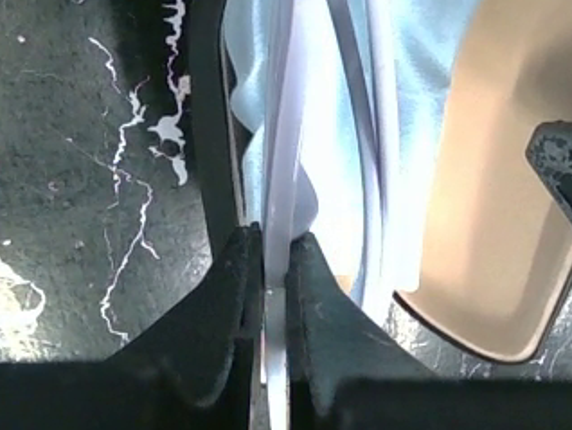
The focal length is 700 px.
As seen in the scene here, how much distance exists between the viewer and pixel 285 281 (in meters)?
0.11

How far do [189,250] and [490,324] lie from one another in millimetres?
103

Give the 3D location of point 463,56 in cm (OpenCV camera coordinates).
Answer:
(4.4, -3.9, 17.0)

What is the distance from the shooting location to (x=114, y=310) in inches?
10.06

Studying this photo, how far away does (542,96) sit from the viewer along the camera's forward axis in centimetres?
16.2

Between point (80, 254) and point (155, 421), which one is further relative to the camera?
point (80, 254)

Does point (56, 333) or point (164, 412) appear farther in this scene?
point (56, 333)

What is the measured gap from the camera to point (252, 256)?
124 millimetres

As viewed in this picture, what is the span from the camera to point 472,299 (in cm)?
21.5

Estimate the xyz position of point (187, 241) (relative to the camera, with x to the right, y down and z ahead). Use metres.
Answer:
(-0.034, 0.009, 0.246)

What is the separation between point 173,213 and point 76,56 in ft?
0.21

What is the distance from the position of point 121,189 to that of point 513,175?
11.9 centimetres

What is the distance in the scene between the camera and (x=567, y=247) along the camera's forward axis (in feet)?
0.60

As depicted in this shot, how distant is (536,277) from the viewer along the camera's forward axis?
0.640 ft

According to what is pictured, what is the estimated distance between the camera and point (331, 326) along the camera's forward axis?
92mm

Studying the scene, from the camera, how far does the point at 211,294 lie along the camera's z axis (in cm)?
10.5

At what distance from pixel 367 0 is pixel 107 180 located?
13.4 cm

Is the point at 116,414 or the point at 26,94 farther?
the point at 26,94

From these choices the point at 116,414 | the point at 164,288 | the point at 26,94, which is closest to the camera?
the point at 116,414

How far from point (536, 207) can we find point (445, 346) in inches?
6.26

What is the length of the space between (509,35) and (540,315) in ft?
0.27

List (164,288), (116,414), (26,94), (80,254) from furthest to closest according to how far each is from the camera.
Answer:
(164,288) > (80,254) > (26,94) > (116,414)

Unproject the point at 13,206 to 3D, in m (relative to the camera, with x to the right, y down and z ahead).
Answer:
(-0.084, -0.003, 0.216)
